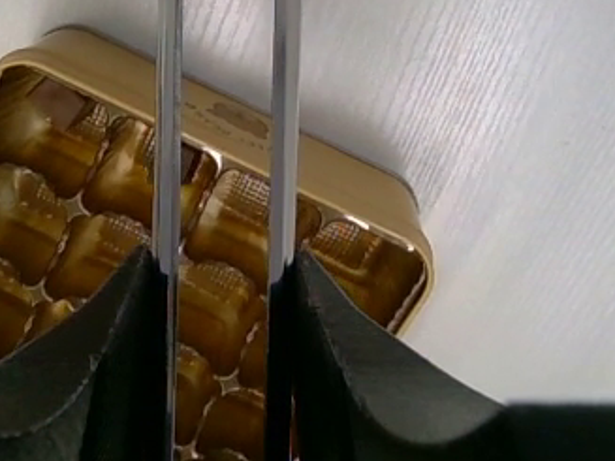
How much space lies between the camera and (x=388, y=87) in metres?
0.303

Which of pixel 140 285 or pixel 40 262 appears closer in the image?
pixel 140 285

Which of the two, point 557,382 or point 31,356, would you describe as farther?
point 557,382

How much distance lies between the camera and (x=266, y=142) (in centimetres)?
28.3

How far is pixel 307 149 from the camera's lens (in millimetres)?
299

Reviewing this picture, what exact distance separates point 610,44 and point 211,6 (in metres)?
0.157

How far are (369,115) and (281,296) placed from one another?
0.198 meters

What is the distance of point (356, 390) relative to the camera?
0.256 ft

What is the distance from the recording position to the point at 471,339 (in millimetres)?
358

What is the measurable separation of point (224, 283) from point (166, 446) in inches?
6.96

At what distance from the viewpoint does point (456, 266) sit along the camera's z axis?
340mm

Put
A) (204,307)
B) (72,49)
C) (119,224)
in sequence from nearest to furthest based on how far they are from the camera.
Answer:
(72,49) < (119,224) < (204,307)

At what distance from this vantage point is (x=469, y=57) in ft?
0.974

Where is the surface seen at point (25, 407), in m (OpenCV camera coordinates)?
(-0.027, 0.017, 0.068)

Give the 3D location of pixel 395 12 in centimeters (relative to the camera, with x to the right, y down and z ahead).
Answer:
(3.5, -8.6, 28.9)

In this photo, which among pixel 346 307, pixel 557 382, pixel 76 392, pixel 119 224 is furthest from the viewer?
pixel 557 382

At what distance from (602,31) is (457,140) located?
2.71 inches

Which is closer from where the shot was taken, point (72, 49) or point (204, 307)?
point (72, 49)

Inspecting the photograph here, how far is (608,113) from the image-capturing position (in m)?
0.307

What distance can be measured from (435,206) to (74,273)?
0.156m

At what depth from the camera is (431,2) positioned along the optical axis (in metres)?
0.287

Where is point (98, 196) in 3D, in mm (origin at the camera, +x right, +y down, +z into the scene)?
(-80, -13, 276)

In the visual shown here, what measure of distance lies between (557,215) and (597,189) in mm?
19
